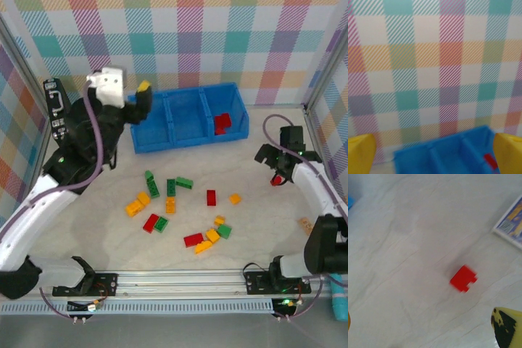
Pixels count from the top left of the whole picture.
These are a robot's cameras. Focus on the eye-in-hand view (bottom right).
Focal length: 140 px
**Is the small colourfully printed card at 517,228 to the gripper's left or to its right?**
That's right.

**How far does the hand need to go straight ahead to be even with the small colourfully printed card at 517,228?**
The small colourfully printed card at 517,228: 11.9 centimetres.

